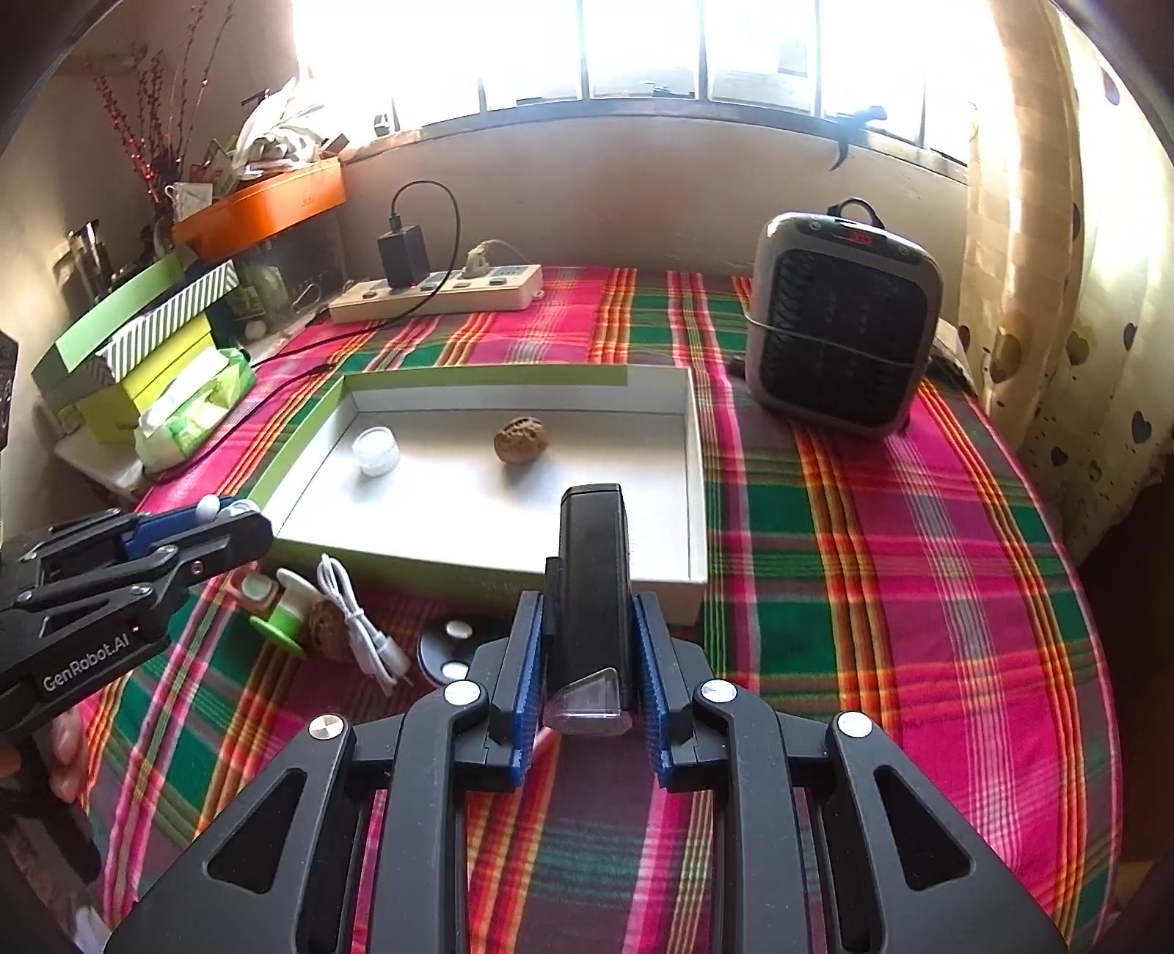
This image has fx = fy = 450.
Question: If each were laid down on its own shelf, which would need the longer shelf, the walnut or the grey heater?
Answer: the grey heater

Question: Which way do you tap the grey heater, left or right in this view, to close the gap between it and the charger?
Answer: left

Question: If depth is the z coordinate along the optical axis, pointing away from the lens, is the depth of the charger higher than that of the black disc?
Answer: yes

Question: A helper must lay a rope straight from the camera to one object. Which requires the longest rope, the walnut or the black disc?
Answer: the walnut

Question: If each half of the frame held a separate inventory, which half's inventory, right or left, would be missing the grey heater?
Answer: left

